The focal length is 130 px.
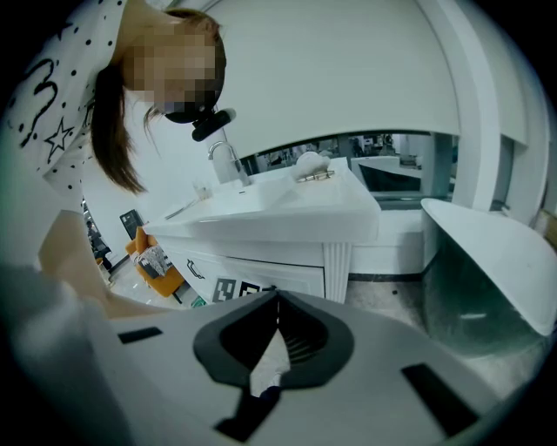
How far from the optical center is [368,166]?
45.89 inches

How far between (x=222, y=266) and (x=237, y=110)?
952 millimetres

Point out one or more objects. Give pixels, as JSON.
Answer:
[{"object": "sink", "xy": [278, 205]}]

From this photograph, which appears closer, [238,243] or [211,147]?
[238,243]

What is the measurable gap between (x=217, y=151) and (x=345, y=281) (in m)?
1.013

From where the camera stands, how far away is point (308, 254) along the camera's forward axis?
253mm

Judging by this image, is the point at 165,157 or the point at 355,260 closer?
the point at 355,260

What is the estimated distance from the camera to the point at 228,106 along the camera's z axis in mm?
691

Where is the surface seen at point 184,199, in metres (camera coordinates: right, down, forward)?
(-0.919, -0.239, 1.076)

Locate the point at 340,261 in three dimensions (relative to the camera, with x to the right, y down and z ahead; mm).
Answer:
(115, 72, 234)

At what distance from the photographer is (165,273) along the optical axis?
863 mm

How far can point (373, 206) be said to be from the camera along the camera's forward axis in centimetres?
14.1

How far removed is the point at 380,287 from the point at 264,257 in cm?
94.2

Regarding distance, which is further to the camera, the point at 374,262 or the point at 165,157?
the point at 165,157

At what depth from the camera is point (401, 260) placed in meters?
0.648

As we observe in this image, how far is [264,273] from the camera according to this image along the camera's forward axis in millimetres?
335

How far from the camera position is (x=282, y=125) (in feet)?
2.204

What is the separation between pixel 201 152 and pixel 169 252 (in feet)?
2.193
